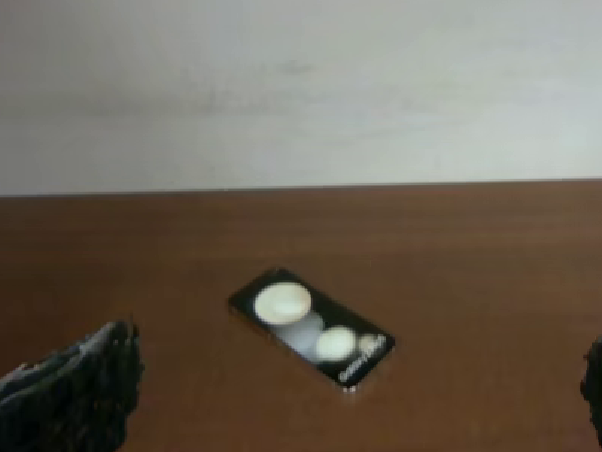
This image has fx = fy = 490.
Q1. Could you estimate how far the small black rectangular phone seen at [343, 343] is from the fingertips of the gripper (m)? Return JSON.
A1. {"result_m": 0.358}

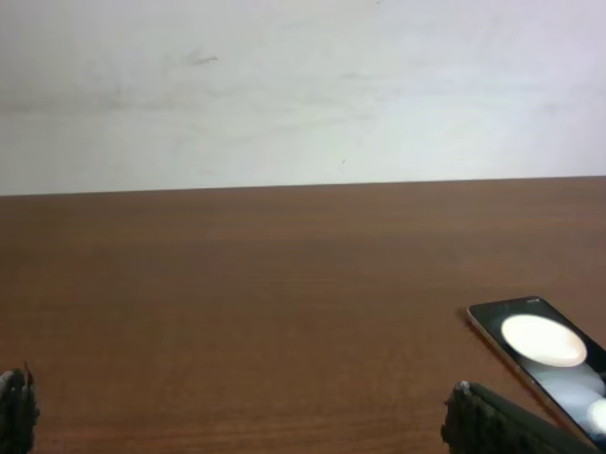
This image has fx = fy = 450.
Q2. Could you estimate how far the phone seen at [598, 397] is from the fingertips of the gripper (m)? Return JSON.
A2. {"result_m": 0.308}

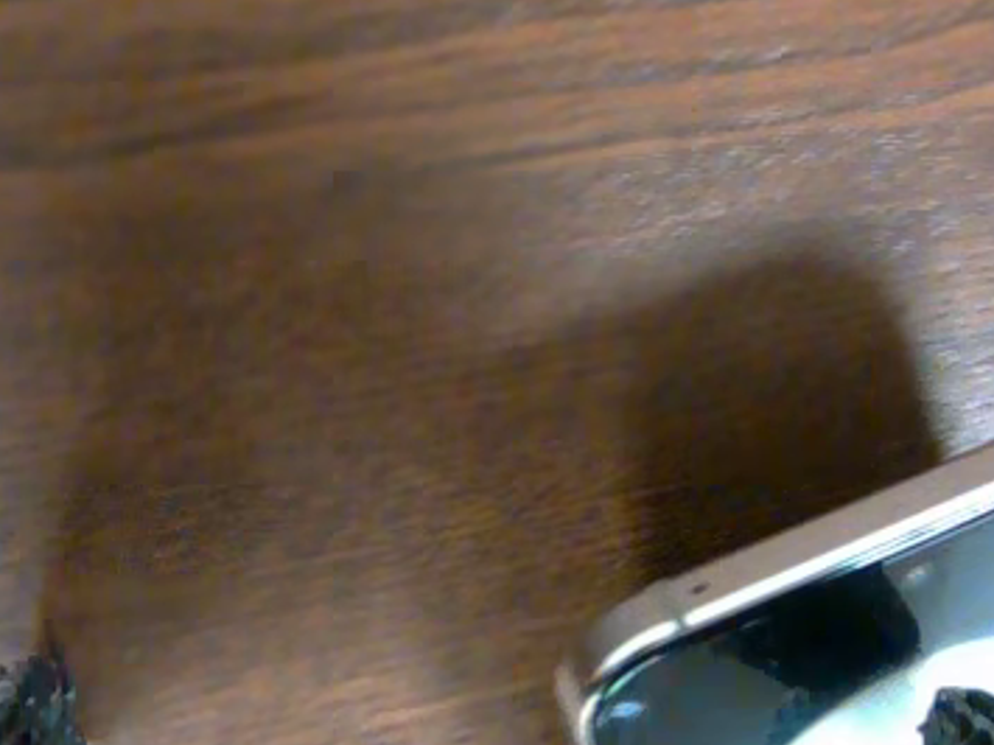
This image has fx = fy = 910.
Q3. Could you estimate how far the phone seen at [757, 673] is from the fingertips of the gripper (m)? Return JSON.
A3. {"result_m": 0.027}

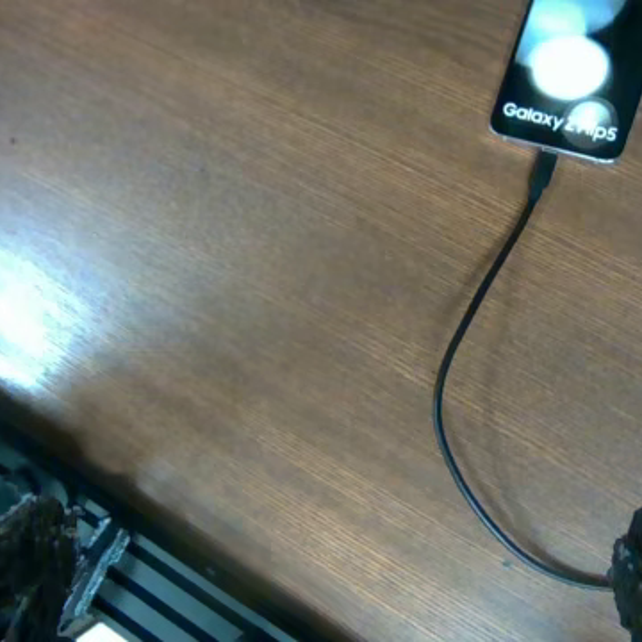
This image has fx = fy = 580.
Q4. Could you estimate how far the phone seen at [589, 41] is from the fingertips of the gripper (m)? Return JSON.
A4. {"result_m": 0.304}

